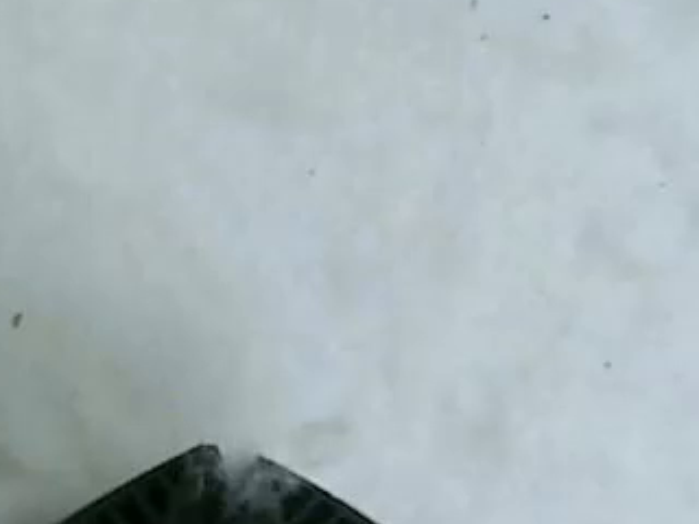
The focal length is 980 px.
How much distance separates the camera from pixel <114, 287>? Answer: 5.8in
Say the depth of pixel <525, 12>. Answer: 6.6in
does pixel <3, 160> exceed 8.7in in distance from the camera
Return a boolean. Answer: false
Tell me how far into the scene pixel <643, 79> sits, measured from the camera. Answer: 6.7in
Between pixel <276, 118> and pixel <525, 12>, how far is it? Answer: 1.8in
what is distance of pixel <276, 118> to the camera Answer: 6.2in
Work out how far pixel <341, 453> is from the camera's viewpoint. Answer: 5.9in
